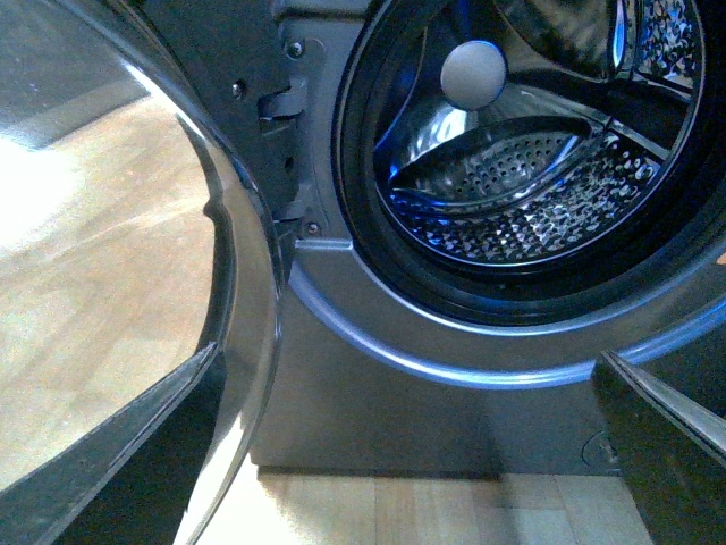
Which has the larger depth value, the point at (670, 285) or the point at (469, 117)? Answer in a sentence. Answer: Out of the point at (670, 285) and the point at (469, 117), the one further from the camera is the point at (469, 117).
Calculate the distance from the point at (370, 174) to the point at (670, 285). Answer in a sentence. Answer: The distance separating the point at (370, 174) and the point at (670, 285) is roughly 319 millimeters.
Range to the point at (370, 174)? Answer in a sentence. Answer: The depth at the point at (370, 174) is 388 millimeters.
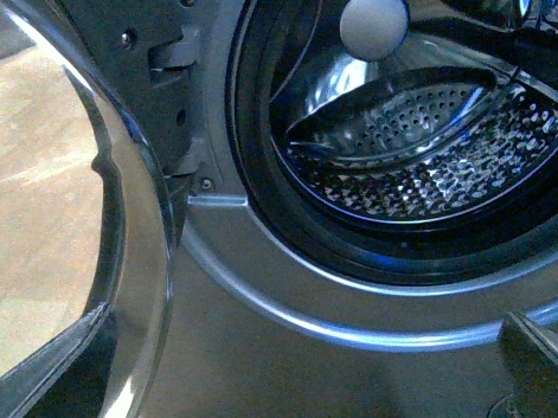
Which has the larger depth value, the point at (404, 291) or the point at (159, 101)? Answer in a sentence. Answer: Out of the point at (404, 291) and the point at (159, 101), the one further from the camera is the point at (404, 291).
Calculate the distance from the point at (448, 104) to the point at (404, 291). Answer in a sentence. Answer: The distance separating the point at (448, 104) and the point at (404, 291) is roughly 471 millimeters.
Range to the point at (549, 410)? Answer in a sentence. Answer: The depth at the point at (549, 410) is 84 millimeters.
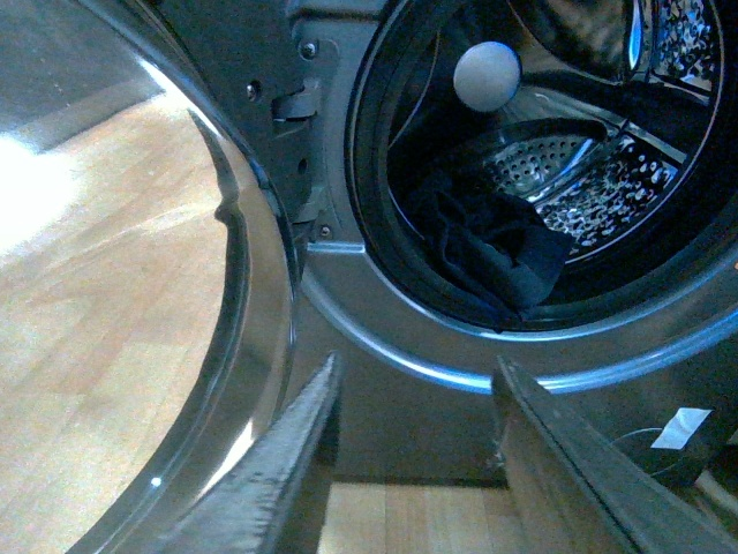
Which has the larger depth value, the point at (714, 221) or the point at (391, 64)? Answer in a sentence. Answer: Out of the point at (714, 221) and the point at (391, 64), the one further from the camera is the point at (714, 221).
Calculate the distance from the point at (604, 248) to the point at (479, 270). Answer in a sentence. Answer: The distance separating the point at (604, 248) and the point at (479, 270) is roughly 165 millimeters.
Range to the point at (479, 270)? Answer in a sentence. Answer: The depth at the point at (479, 270) is 452 millimeters.
